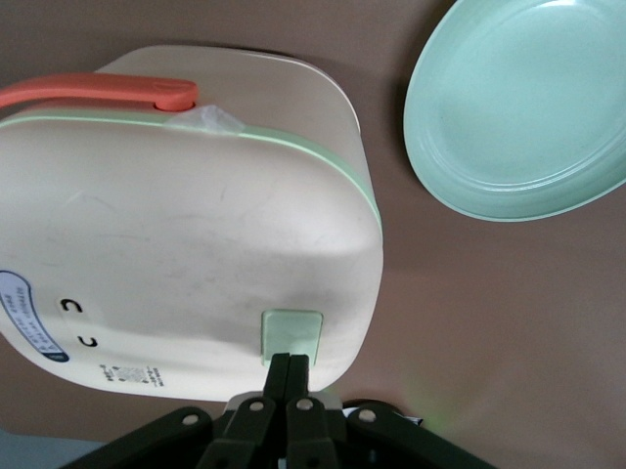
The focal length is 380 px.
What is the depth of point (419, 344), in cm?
47.1
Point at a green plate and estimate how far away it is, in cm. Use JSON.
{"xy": [523, 107], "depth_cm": 27.7}
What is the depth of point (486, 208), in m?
0.319
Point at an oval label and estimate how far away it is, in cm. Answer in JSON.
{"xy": [24, 318], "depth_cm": 16.3}
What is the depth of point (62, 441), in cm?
70.5
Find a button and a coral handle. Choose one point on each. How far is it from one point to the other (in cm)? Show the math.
Button: pixel (291, 337), depth ≈ 16.6 cm
Coral handle: pixel (99, 93), depth ≈ 14.4 cm
Difference across the image ≈ 12.4 cm
Depth difference = 16.6 − 14.4 = 2.2 cm
Distance = √(difference across the image² + depth difference²) = √(12.4² + 2.2²) = 12.6 cm
